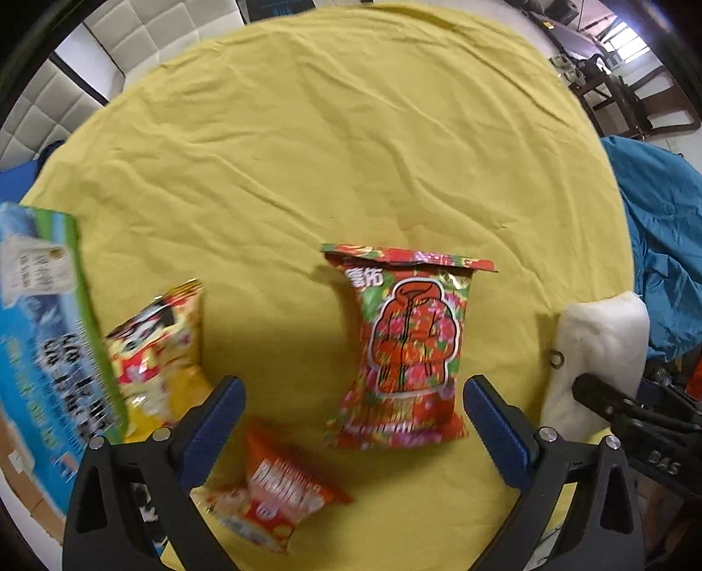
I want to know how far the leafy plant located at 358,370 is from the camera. No leafy plant in view, so I can't say.
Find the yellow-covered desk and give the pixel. 351,153
